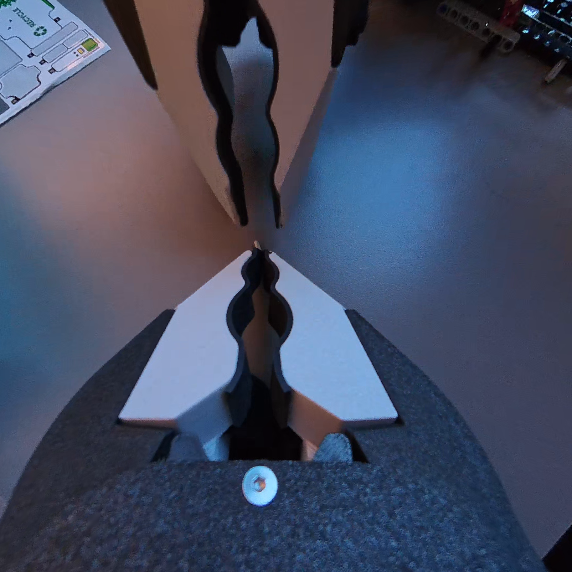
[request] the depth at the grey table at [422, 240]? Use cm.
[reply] Maybe 16.1 centimetres.
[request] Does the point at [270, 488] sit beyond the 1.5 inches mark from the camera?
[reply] yes
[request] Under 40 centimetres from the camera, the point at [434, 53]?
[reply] yes
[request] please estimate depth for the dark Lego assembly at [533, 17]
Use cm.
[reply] 18.9 centimetres or so.
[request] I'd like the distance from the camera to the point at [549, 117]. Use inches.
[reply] About 7.3 inches from the camera.
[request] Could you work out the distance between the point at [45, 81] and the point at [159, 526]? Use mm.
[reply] About 248 millimetres.
